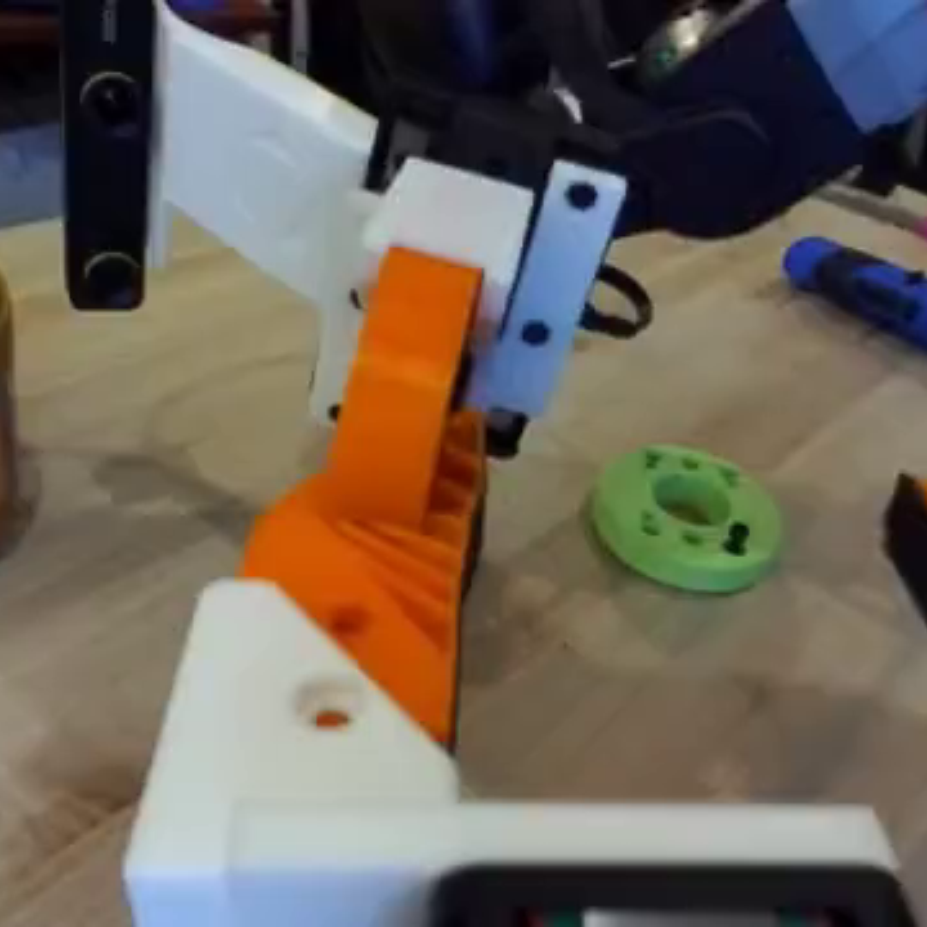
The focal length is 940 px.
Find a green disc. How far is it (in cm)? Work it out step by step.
Pixel: (686, 518)
Edge pixels: (601, 482), (776, 557)
Span in the image = √((776 − 601)² + (557 − 482)²) = 190 px
Physical span ≈ 8.5 cm
Distance from the camera = focal length × physical span ÷ span in the image = 940 × 8.5 ÷ 190 = 42.1 cm
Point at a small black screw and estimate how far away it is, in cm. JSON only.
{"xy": [583, 194], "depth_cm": 23.3}
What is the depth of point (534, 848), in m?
0.082
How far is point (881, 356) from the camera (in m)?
0.636
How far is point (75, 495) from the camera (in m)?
0.415
